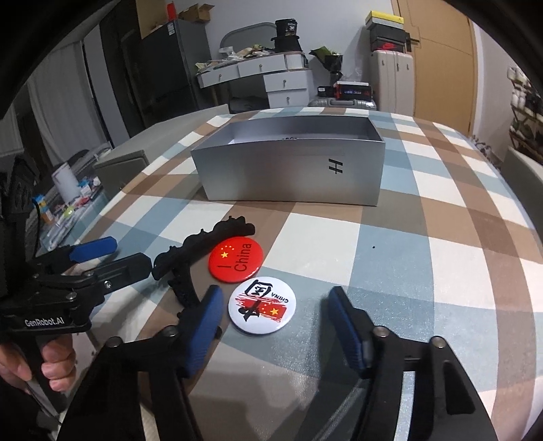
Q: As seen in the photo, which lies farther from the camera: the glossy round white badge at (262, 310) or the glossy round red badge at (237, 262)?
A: glossy round red badge
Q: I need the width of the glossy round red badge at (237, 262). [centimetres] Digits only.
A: 4.4
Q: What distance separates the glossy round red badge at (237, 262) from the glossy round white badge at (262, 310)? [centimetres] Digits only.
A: 4.5
